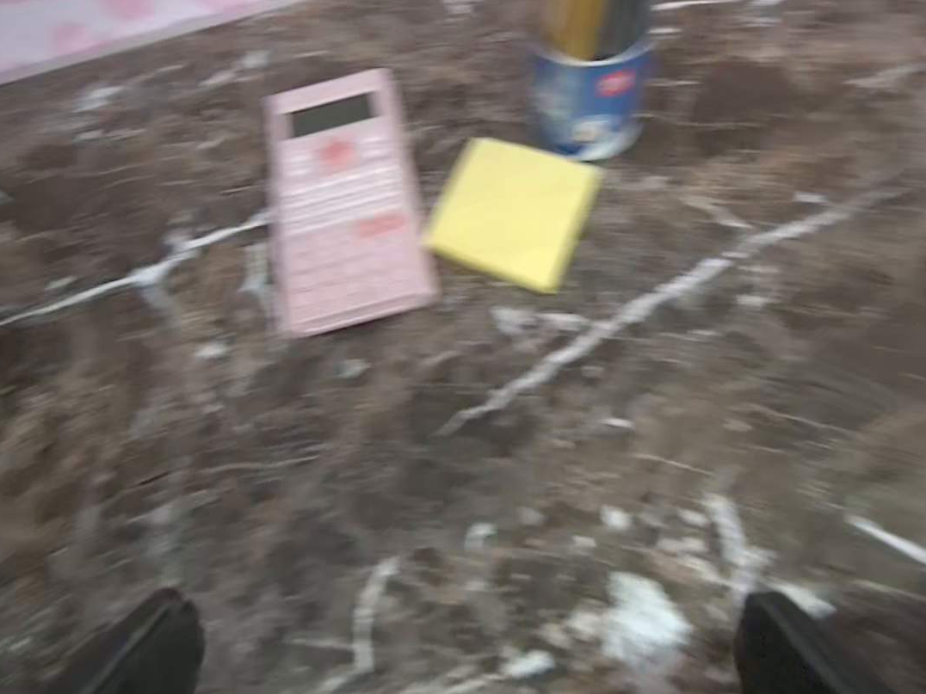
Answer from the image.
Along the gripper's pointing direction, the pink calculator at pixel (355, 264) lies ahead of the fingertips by 224 millimeters.
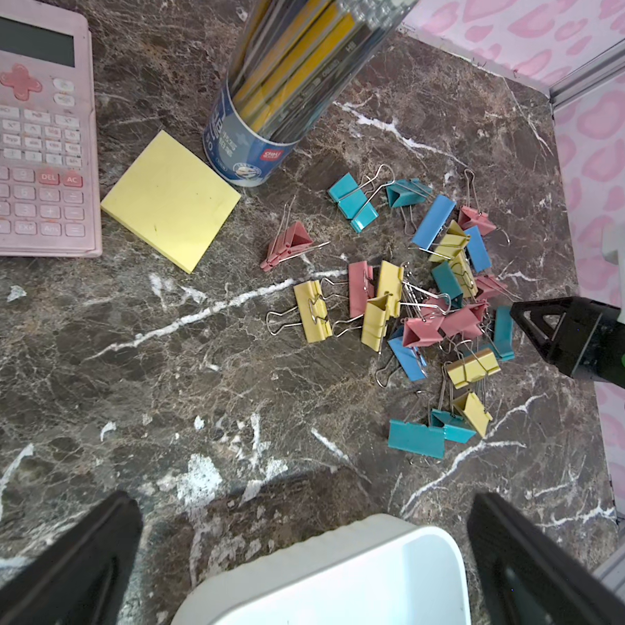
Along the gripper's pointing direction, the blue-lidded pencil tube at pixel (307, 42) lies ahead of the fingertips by 154 millimeters.
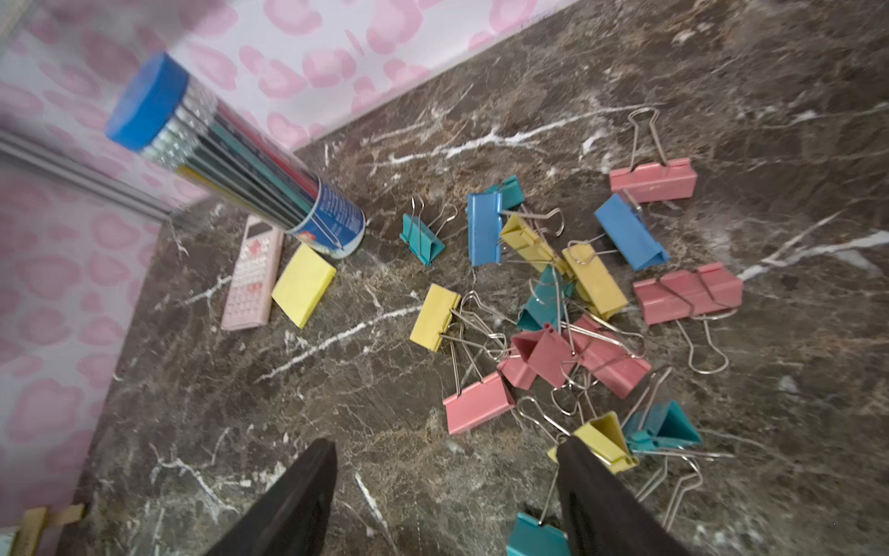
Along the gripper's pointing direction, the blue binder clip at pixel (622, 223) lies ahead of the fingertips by 150 millimeters.
